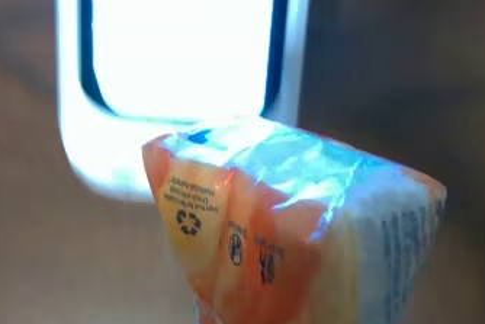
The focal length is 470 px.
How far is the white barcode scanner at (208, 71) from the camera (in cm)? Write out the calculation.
Real size ≈ 8.9 cm
Endpoints: (58, 71), (301, 71)
Size in pixels = 301 − 58 = 243 px
Depth = focal length × real size / size in pixels = 470 × 8.9 / 243 = 17.2 cm
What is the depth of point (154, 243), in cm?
23.8
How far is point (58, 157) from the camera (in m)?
0.23
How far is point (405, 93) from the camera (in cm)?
26.3
